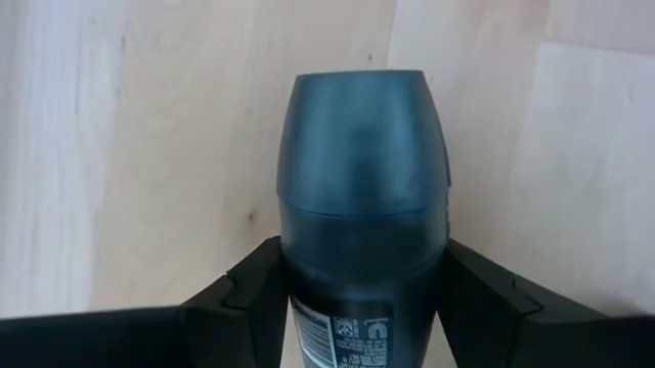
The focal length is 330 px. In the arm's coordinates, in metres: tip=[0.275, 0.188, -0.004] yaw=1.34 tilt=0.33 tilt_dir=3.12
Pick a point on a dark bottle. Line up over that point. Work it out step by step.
Dark bottle: at (363, 205)
Spot straight below the gripper: (360, 245)
Offset right in the image ≈ 0.000 m
Offset up in the image ≈ 0.016 m
Image right, in the arm's axes = (cos(yaw), sin(yaw)) = (cos(1.34), sin(1.34)) = (0.229, 0.973)
Image up, in the arm's axes = (-sin(yaw), cos(yaw)) = (-0.973, 0.229)
Move = offset right · image right + offset up · image up = 0.000 · (0.229, 0.973) + 0.016 · (-0.973, 0.229) = (-0.016, 0.004) m
Goal = tip + move = (0.275, 0.188) + (-0.016, 0.004) = (0.259, 0.192) m
Length of the move = √((-0.016)² + 0.004²) = 0.016 m
Already lined up (within 0.02 m)? 0.016 < 0.02, so yes
